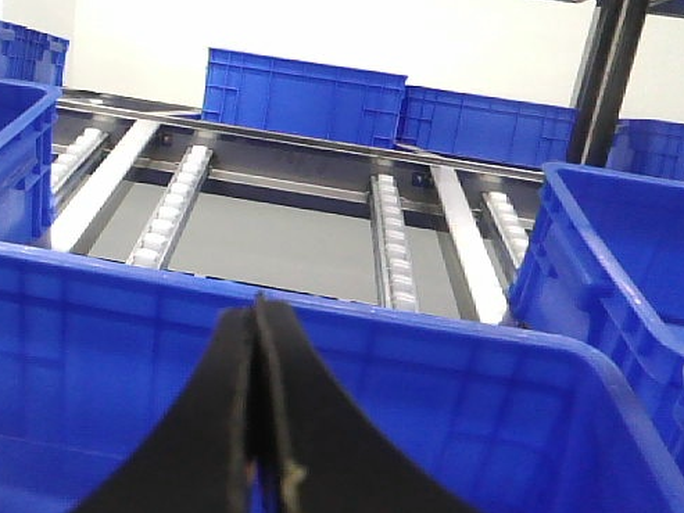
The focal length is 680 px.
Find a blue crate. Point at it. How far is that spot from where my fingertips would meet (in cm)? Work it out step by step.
Where the fingertips would meet: at (260, 357), depth ≈ 11.7 cm
Blue crate: at (337, 103), depth ≈ 149.0 cm
Ahead = object depth − fingertip depth = 149.0 − 11.7 = 137.3 cm
Right of the fingertips ≈ 20.5 cm
Down from the fingertips ≈ -17.8 cm
Total distance = √(ahead² + right² + down²) = √(137.3² + 20.5² + (-17.8)²) = 140.0 cm
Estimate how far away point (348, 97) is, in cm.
148.6
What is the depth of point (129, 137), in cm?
105.2
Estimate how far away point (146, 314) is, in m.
0.454
